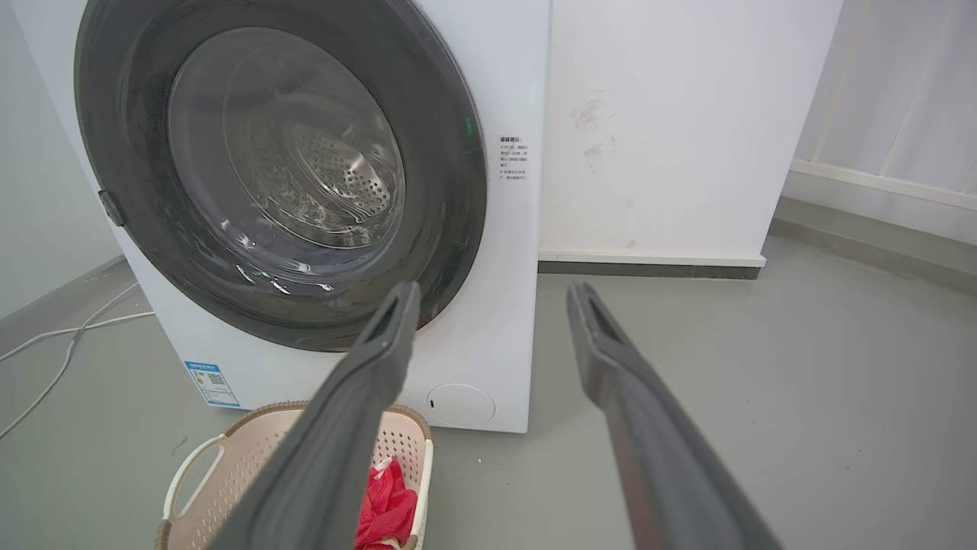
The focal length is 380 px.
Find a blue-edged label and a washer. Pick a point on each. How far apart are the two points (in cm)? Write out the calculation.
Blue-edged label: pixel (204, 373), depth ≈ 66.7 cm
Washer: pixel (307, 132), depth ≈ 47.0 cm
Difference in the image plane ≈ 44.8 cm
Depth difference = 66.7 − 47.0 = 19.7 cm
Total distance = √(difference in the image plane² + depth difference²) = √(44.8² + 19.7²) = 48.9 cm
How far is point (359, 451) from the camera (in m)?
0.074
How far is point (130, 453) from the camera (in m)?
0.668
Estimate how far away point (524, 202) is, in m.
0.439
